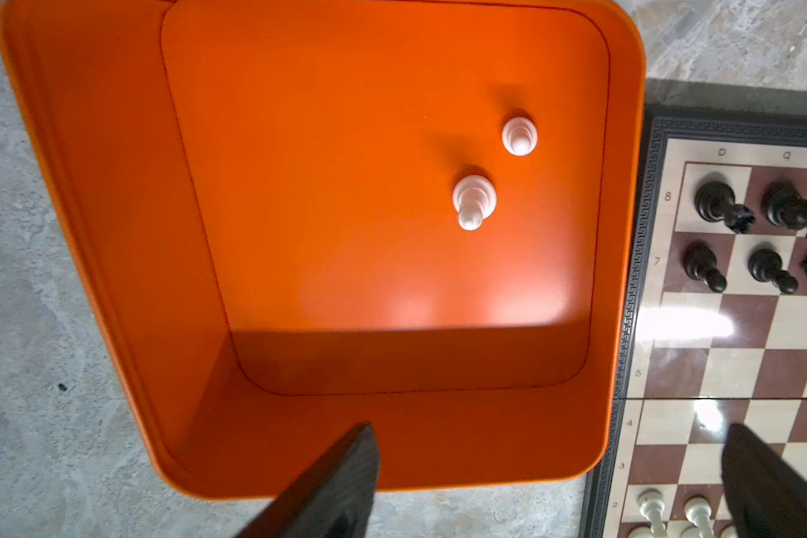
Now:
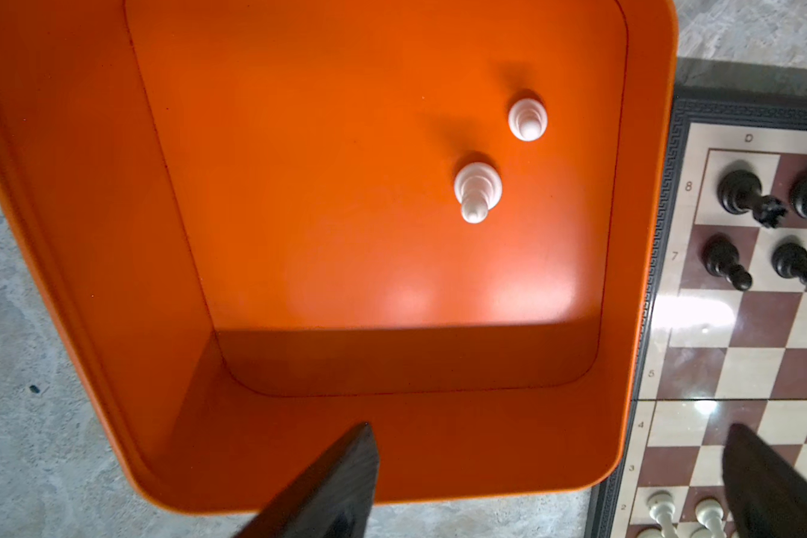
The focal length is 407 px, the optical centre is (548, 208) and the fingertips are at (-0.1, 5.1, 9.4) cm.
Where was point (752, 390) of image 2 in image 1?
[735, 389]
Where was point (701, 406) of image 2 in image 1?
[687, 405]
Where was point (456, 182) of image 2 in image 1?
[454, 193]
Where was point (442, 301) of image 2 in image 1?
[442, 304]
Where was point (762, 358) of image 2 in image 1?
[742, 358]
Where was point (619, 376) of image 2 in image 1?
[605, 374]
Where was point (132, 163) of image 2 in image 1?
[162, 176]
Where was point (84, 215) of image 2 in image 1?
[122, 223]
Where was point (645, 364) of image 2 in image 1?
[632, 364]
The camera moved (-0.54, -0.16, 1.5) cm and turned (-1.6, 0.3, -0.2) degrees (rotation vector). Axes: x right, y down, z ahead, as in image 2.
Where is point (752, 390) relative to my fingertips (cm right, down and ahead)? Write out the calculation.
In image 1: (735, 389)
Lens distortion: small
Without the rotation = (735, 389) rotated by (1.6, -0.3, 0.2) degrees = (730, 376)
Parallax in x = 730 - 752 = -22 px
Pixels from centre = 730 - 548 = 182 px
Depth = (focal length × move right - pixels from centre × move ahead) / parallax = (407 × (-0.54) - 182 × 1.5) / (-22) = (-219.78 - 273) / (-22) = -492.78 / (-22) = 22.4 cm
Right of the camera ≈ 11.2 cm
Down from the camera ≈ 9.3 cm
From the fingertips = (right, down, depth) - fingertips = (11.2, 9.3, 22.4) - (-0.1, 5.1, 9.4) = (11.3, 4.2, 13.0) cm
Between the fingers? no
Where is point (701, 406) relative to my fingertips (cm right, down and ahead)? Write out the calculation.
In image 1: (687, 405)
Lens distortion: small
Without the rotation = (687, 405) rotated by (1.6, -0.3, 0.2) degrees = (682, 391)
Parallax in x = 682 - 701 = -19 px
Pixels from centre = 682 - 548 = 134 px
Depth = (focal length × move right - pixels from centre × move ahead) / parallax = (407 × (-0.54) - 134 × 1.5) / (-19) = (-219.78 - 201) / (-19) = -420.78 / (-19) = 22.1 cm
Right of the camera ≈ 8.4 cm
Down from the camera ≈ 10.1 cm
From the fingertips = (right, down, depth) - fingertips = (8.4, 10.1, 22.1) - (-0.1, 5.1, 9.4) = (8.5, 5.0, 12.7) cm
Between the fingers? no
